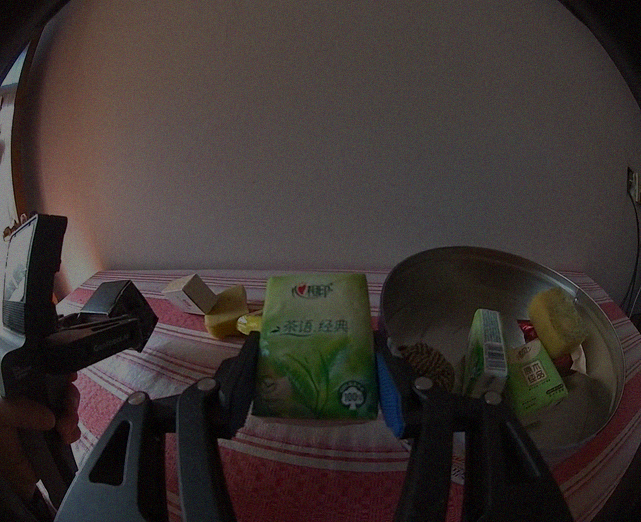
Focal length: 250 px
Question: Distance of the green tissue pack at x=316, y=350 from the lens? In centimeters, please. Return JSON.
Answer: {"value_cm": 9.8}

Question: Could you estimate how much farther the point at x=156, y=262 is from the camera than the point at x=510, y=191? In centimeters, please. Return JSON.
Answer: {"value_cm": 16.5}

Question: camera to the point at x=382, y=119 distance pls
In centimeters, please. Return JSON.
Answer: {"value_cm": 26.3}

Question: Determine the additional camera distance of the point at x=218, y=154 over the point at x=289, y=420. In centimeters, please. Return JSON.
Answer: {"value_cm": 22.5}

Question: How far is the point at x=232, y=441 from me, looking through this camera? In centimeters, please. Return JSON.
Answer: {"value_cm": 14.5}

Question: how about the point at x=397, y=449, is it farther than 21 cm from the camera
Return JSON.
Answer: {"value": false}

